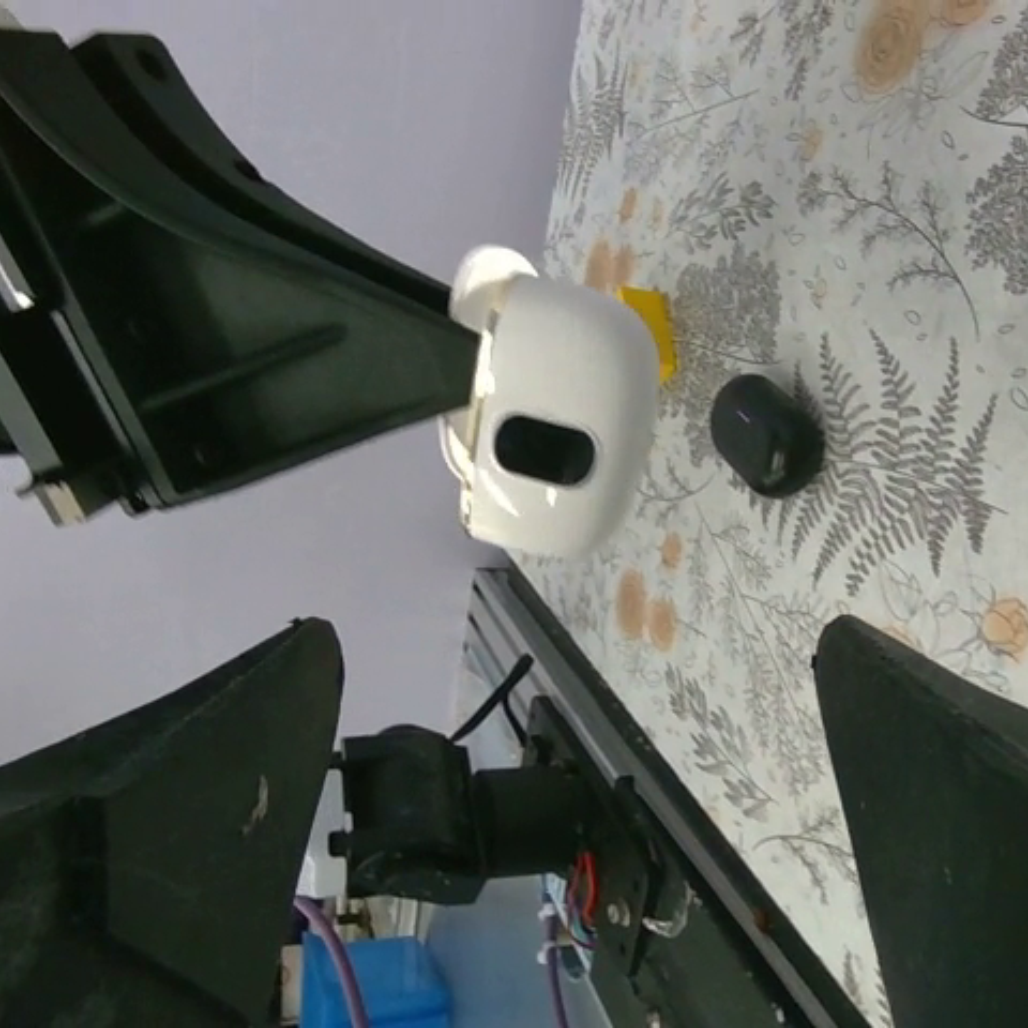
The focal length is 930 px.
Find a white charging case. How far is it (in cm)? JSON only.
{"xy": [545, 444], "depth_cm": 17.0}
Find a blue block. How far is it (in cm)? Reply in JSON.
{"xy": [395, 964], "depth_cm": 88.1}
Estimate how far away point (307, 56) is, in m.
0.657
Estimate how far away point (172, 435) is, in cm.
20.4
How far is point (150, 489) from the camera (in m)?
0.205
